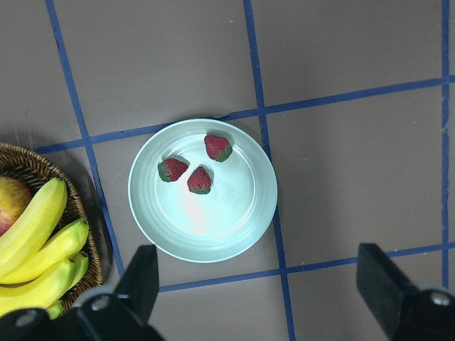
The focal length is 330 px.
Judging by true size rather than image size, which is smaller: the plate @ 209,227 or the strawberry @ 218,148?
The strawberry.
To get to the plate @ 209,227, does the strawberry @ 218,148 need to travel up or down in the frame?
Down.
